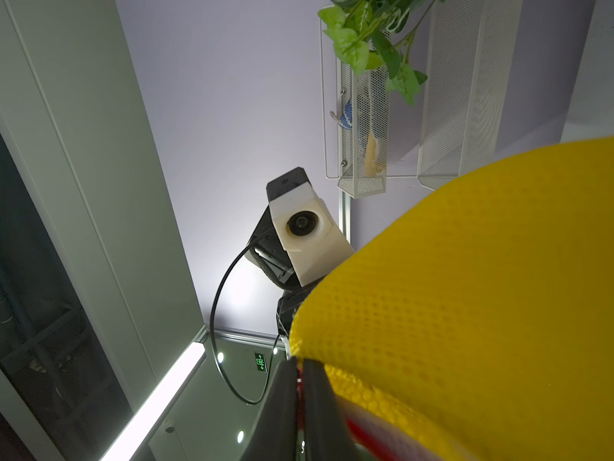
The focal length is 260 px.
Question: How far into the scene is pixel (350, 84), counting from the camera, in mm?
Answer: It's 542 millimetres away.

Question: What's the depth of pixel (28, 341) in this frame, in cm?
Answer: About 155.9 centimetres.

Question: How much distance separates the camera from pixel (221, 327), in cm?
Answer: Roughly 98.9 centimetres from the viewpoint.

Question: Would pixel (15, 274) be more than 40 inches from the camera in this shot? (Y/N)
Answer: Y.

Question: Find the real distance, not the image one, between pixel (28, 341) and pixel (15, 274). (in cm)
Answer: Estimated: 40.5 centimetres.

